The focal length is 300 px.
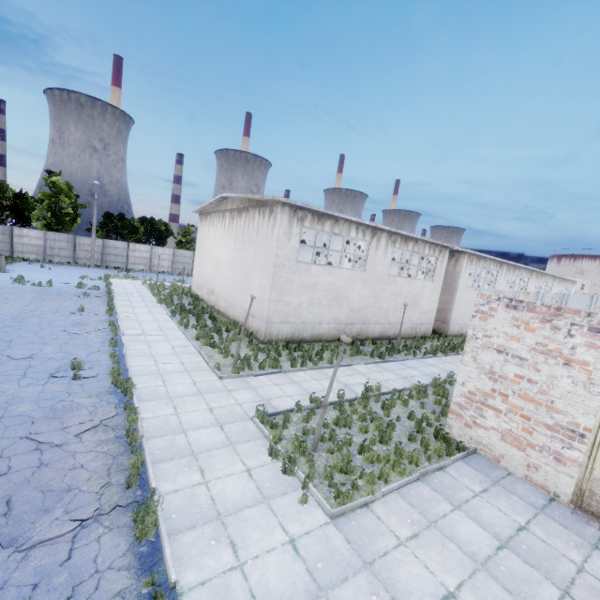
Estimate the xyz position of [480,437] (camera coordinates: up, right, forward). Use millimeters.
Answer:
(-4328, 5687, 9453)

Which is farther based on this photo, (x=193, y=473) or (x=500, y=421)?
(x=500, y=421)

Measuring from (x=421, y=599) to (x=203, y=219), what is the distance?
28.3m

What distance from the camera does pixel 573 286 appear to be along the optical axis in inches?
1750

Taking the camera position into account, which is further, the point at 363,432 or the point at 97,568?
the point at 363,432

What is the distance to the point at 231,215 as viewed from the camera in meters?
22.2

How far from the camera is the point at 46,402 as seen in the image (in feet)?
28.3

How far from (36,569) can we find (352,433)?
7495 millimetres

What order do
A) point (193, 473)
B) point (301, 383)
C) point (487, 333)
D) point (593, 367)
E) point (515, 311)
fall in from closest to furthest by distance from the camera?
1. point (193, 473)
2. point (593, 367)
3. point (515, 311)
4. point (487, 333)
5. point (301, 383)

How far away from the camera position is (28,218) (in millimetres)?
39469

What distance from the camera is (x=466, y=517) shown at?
22.3 feet

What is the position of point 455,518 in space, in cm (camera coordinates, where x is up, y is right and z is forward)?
(-489, 346, 670)

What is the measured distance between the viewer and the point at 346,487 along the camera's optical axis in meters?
7.12

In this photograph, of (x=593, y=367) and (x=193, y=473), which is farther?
(x=593, y=367)

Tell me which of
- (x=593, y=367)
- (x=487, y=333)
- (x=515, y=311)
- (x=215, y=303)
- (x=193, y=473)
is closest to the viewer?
(x=193, y=473)

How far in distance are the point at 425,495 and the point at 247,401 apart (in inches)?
234

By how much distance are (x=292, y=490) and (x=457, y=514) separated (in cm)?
383

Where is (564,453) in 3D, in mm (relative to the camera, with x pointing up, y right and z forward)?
(-3972, 6862, 7773)

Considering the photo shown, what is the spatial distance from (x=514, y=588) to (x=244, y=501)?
5.16 metres

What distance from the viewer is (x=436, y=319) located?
94.2 ft

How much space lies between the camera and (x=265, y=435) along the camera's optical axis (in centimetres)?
859

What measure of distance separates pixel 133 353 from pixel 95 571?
31.4 ft

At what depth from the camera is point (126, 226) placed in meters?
42.6
